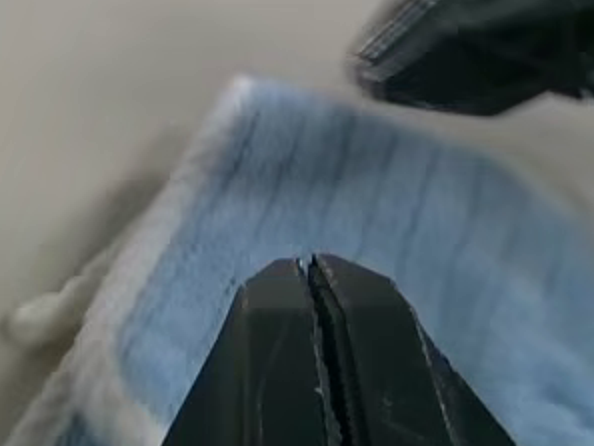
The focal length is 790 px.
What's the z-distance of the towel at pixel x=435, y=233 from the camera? roughly 207 mm
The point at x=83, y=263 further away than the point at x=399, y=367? yes
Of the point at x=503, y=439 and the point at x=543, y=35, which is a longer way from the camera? the point at x=543, y=35
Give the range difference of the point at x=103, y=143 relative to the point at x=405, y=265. roughly 38 mm
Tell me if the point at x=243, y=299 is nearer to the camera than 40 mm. no
